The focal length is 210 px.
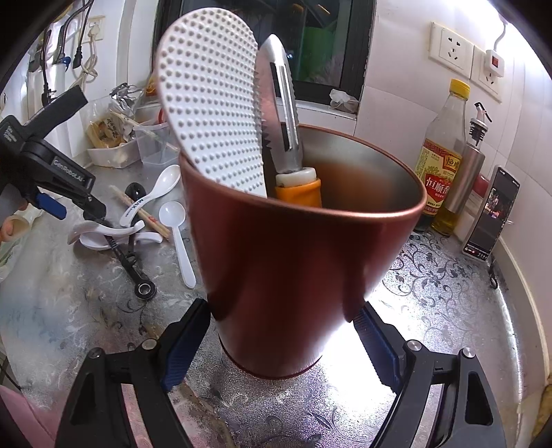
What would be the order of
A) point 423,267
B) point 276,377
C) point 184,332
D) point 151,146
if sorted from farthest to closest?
point 151,146, point 423,267, point 276,377, point 184,332

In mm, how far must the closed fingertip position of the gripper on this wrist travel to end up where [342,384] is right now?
84

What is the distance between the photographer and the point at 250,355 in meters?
0.104

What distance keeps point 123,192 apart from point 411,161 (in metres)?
0.500

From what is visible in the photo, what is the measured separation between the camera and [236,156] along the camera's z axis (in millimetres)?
67

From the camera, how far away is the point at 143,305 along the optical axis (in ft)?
0.522

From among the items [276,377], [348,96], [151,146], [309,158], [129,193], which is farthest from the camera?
[151,146]

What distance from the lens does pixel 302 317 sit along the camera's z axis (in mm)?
71

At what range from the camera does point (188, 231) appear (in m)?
0.237

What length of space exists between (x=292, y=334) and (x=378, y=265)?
4.4 centimetres

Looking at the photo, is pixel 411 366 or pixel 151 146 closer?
pixel 411 366

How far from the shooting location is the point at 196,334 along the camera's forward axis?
93 mm

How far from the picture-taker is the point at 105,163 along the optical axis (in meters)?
0.358

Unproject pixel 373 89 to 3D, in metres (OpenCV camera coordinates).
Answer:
(0.155, -0.259, 0.267)

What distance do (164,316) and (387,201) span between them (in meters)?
0.183

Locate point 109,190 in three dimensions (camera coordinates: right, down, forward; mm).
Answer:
(-326, -101, 298)

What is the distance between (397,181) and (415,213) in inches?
1.58

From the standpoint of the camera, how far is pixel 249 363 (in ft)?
0.374

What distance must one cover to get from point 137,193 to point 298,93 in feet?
1.273

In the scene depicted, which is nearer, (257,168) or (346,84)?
(257,168)

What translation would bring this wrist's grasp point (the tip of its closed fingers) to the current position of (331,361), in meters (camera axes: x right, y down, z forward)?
(0.038, 0.057, 0.017)

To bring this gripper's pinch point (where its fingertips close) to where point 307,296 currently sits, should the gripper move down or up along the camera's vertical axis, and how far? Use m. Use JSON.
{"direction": "up", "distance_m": 0.020}

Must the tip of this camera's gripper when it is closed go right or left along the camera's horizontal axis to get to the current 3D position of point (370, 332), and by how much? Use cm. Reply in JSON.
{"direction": "right", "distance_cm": 4.2}

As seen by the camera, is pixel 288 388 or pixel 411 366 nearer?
pixel 411 366

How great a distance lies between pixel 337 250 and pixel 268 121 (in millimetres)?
60

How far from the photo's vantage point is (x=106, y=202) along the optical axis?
0.269 meters

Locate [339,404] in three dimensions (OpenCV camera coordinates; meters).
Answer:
(0.043, 0.118, 0.119)
